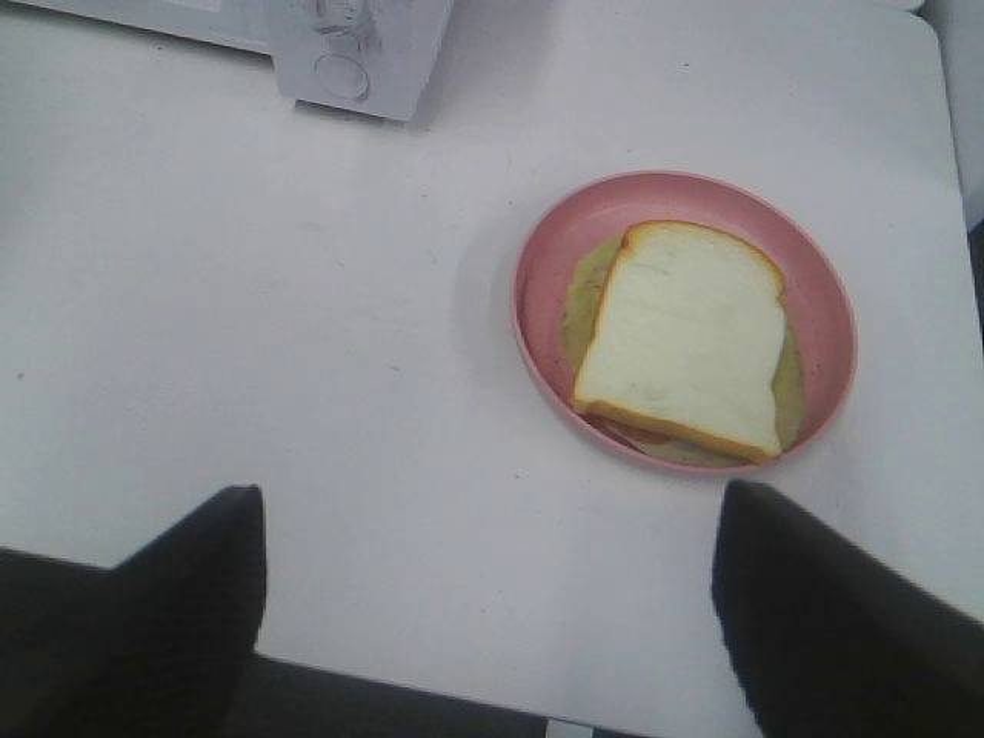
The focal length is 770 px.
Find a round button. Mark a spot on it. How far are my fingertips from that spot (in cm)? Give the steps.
Where the fingertips would meet: pixel (493, 539), depth ≈ 12.0 cm
Round button: pixel (343, 77), depth ≈ 50.0 cm
Forward = object depth - fingertip depth = 50.0 - 12.0 = 38.0 cm
Right of the fingertips ≈ -9.6 cm
Down from the fingertips ≈ -20.1 cm
Distance = √(forward² + right² + down²) = √(38.0² + (-9.6)² + (-20.1)²) = 44.0 cm
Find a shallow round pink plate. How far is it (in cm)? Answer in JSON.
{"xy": [600, 211], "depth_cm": 50.9}
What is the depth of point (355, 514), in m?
0.414
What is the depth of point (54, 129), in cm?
51.8
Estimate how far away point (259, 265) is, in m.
0.483
